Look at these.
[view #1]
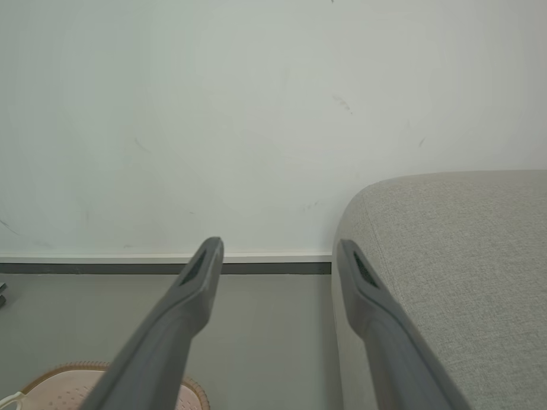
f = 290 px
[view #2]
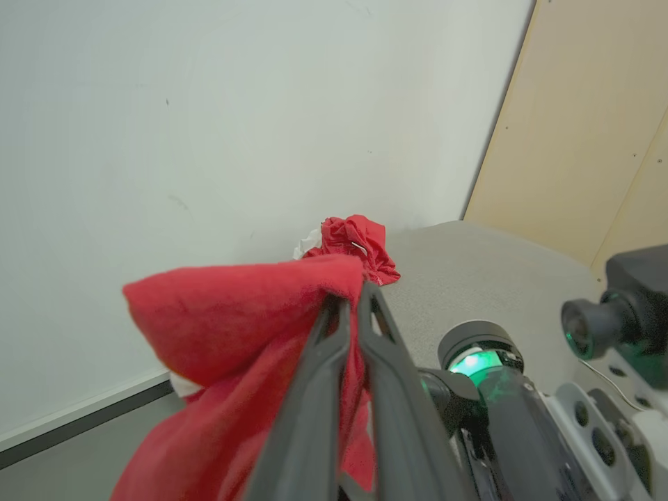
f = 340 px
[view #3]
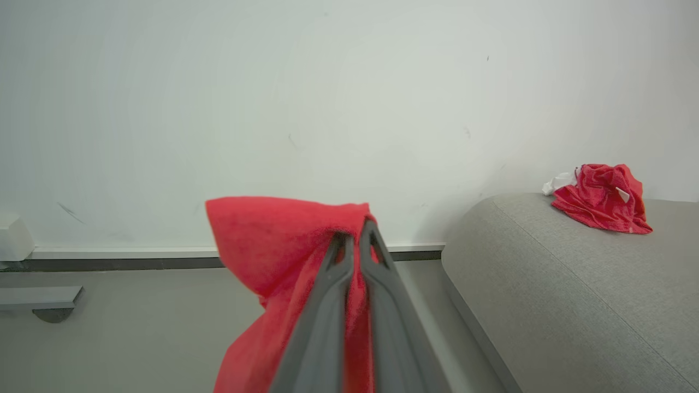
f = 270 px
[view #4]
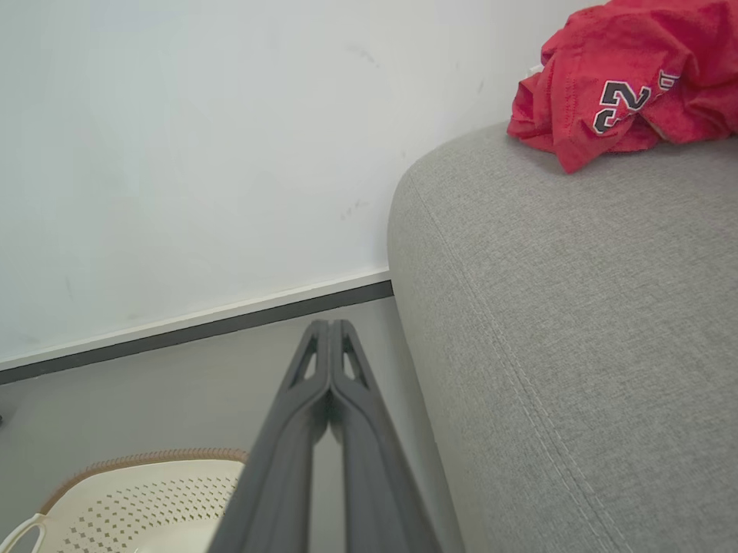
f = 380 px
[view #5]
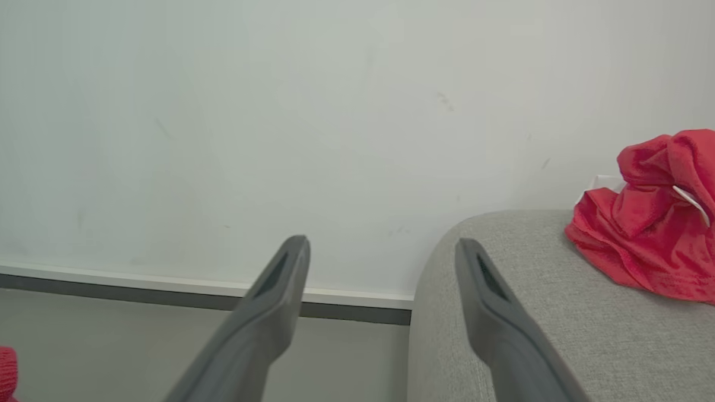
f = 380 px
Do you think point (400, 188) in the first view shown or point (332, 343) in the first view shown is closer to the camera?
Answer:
The closer one is point (400, 188) in the first view shown.
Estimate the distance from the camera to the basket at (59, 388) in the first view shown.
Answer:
Looks like 41.7 cm.
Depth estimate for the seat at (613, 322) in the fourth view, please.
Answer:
Looks like 20.4 cm.
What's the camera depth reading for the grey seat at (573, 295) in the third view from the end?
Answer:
I'd estimate 42.2 cm.
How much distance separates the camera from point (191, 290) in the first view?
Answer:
The depth is 8.0 cm.
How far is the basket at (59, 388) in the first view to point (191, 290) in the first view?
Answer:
Approximately 52.9 cm.
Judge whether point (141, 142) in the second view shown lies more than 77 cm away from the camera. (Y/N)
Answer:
N.
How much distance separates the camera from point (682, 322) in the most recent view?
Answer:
Point (682, 322) in the most recent view sits about 23.0 cm away.
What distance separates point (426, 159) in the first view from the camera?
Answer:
Its depth is about 59.0 cm.
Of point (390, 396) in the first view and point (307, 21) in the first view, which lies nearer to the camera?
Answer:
The nearer one is point (390, 396) in the first view.
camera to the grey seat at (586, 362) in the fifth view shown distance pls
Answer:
Maybe 22.1 cm.
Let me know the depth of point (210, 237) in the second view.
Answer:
It's 69.2 cm away.
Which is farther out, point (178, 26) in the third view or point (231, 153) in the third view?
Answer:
That would be point (231, 153) in the third view.
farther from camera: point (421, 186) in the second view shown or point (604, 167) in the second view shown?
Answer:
Point (421, 186) in the second view shown, I'd say.
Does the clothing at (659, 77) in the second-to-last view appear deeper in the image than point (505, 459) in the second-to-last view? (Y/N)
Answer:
Y.
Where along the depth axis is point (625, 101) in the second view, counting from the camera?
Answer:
About 89.4 cm from the camera.
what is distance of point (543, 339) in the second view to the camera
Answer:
It's about 59.5 cm away.
